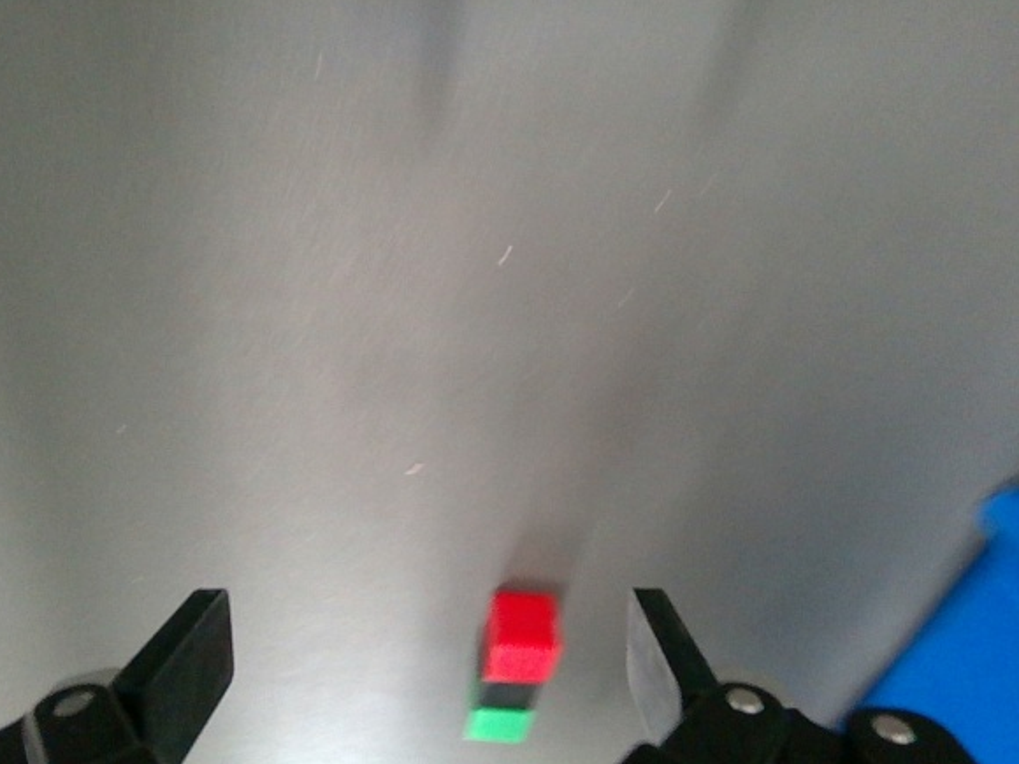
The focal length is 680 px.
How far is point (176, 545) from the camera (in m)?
0.363
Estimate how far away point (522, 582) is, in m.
0.384
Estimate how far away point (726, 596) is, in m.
0.395
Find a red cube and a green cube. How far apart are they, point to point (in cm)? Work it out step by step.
Red cube: at (520, 634), depth ≈ 37.3 cm
Green cube: at (489, 724), depth ≈ 43.1 cm
Offset across the image ≈ 8.1 cm
Depth offset = 43.1 - 37.3 = 5.8 cm
Straight-line distance = √(offset across the image² + depth offset²) = √(8.1² + 5.8²) = 10.0 cm
